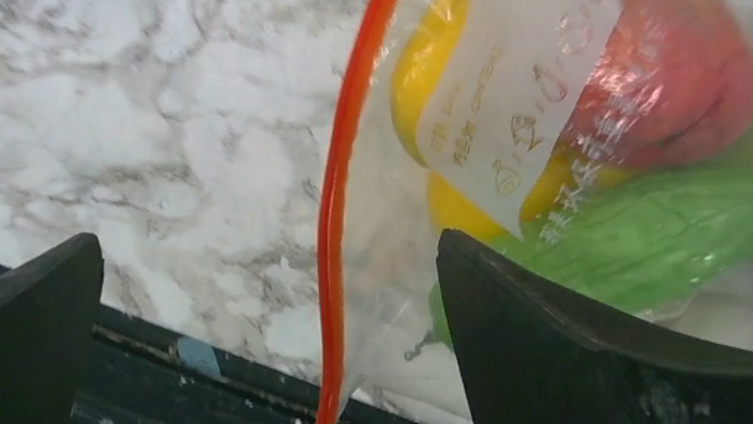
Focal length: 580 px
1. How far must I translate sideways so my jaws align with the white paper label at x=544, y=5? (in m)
Right 0.087 m
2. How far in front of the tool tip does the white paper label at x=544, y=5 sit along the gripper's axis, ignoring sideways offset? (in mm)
76 mm
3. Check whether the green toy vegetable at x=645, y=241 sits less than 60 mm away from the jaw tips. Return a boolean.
False
